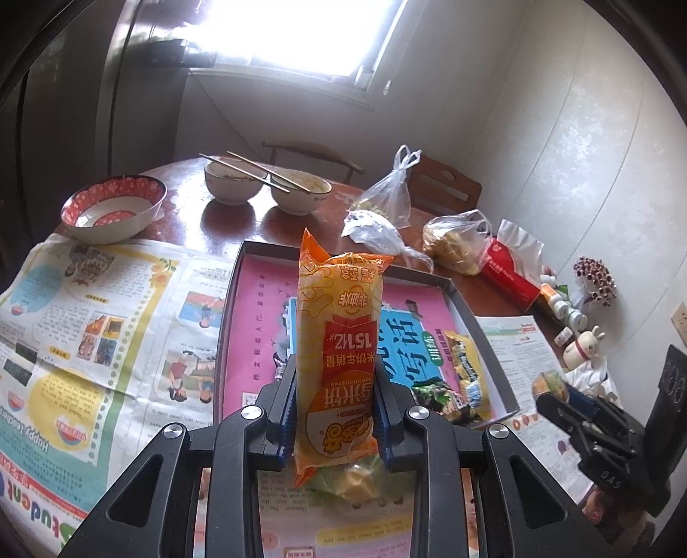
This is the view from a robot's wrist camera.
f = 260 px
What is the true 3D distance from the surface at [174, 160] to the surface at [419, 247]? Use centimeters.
122.0 cm
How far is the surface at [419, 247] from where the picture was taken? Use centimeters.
53.6 cm
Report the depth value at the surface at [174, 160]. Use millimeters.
1003 mm
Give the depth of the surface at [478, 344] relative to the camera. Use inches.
12.2 in
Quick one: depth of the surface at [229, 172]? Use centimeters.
40.5 cm
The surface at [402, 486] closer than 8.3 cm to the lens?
Nope
